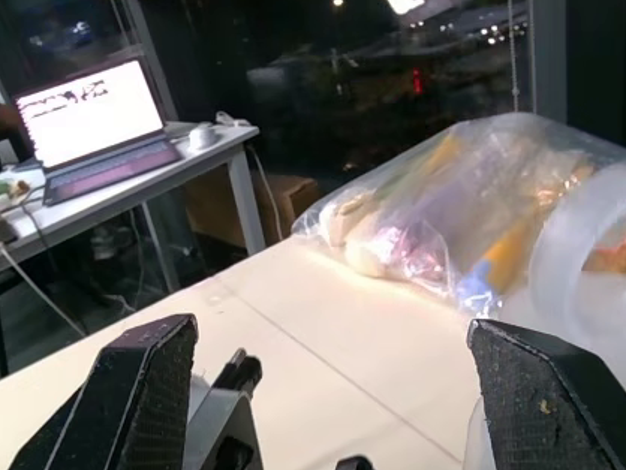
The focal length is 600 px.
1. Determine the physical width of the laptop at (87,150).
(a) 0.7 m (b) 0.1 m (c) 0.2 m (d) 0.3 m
d
